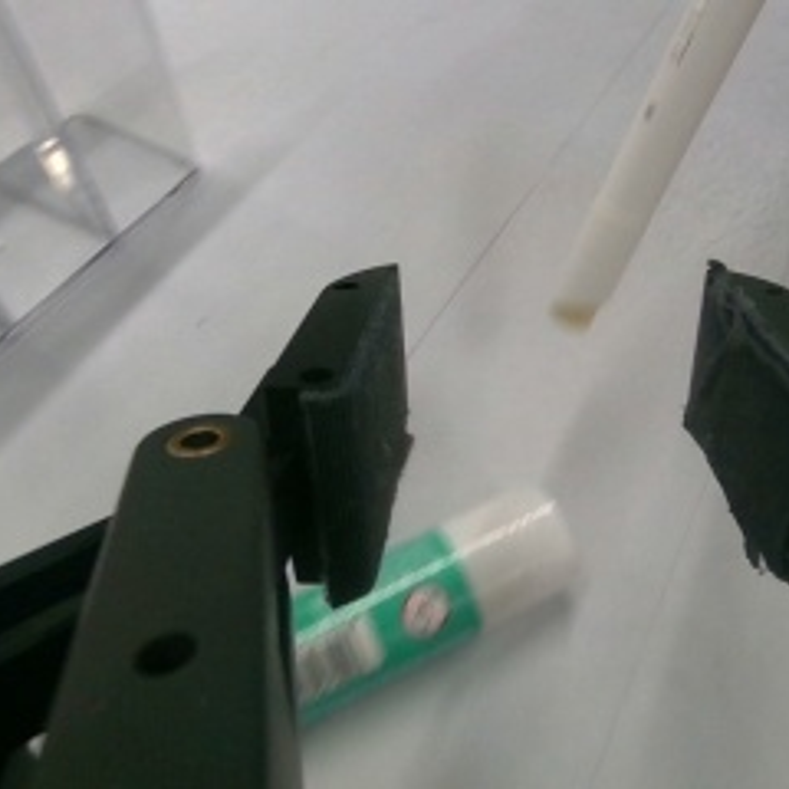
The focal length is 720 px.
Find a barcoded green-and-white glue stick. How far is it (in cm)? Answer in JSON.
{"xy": [484, 567], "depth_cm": 15.3}
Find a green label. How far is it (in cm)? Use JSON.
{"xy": [359, 642], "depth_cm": 14.3}
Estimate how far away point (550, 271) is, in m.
0.235
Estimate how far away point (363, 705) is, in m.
0.159
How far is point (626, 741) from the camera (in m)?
0.159
